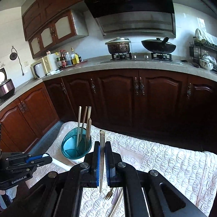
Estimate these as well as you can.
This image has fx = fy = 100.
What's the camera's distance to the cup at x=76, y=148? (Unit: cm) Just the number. 37.4
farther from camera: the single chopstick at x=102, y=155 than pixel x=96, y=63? Nope
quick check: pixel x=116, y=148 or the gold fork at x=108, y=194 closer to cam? gold fork at x=108, y=194
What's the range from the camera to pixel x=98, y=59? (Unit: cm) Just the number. 117.1
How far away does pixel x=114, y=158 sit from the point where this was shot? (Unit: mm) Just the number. 88
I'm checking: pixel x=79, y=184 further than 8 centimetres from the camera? Nope
